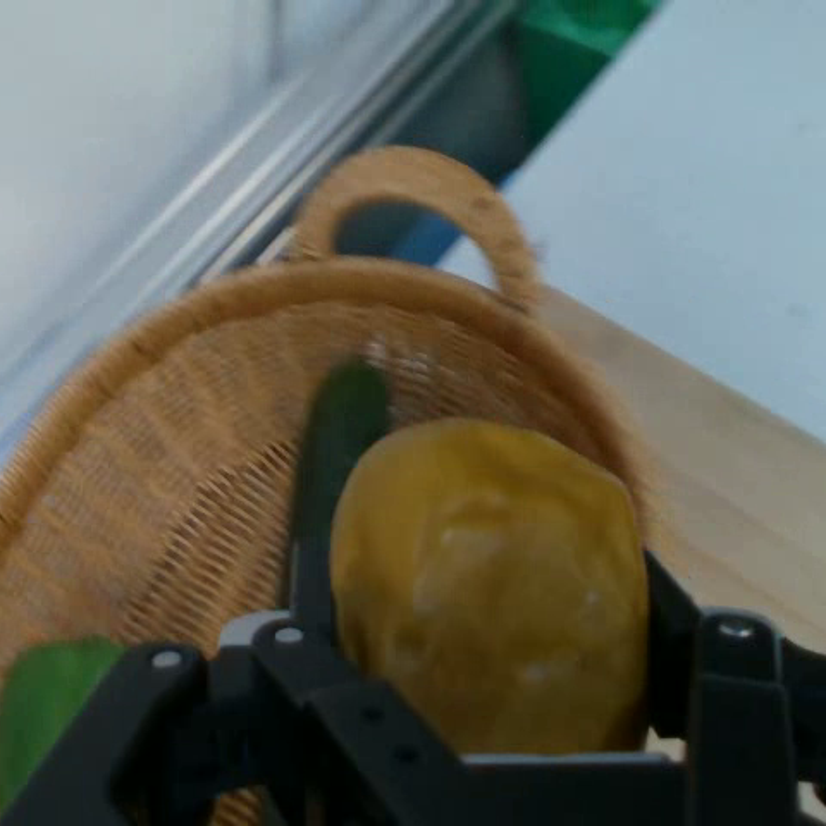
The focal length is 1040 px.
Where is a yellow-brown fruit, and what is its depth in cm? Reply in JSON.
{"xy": [493, 585], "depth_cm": 14.6}
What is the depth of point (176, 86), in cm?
65.0
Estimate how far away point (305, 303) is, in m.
0.490
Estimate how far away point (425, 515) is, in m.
0.153
